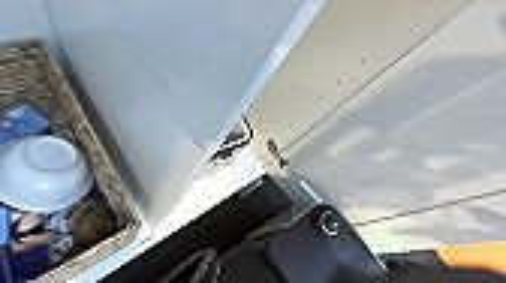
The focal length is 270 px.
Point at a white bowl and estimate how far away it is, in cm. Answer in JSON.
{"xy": [46, 179], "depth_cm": 53.9}
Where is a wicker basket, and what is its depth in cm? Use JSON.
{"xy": [34, 85], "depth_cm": 66.0}
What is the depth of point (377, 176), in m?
0.63
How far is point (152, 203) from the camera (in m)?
0.56
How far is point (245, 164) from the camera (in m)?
0.88
